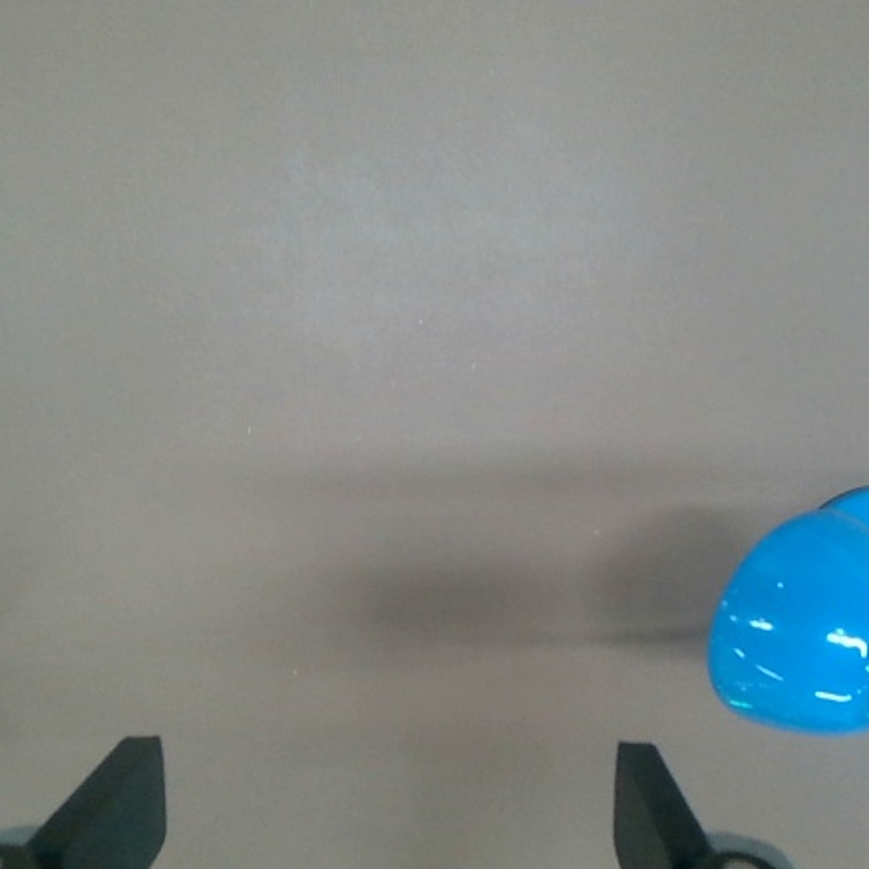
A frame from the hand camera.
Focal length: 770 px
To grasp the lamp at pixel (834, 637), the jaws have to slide right.
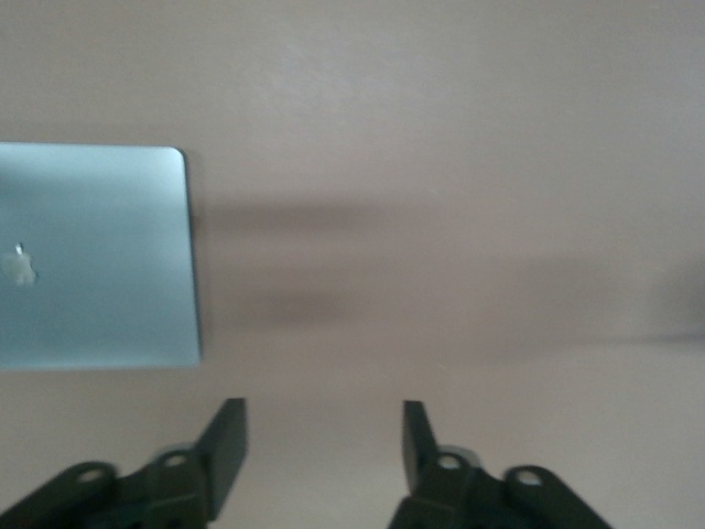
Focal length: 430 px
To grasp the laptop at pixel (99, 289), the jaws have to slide left.
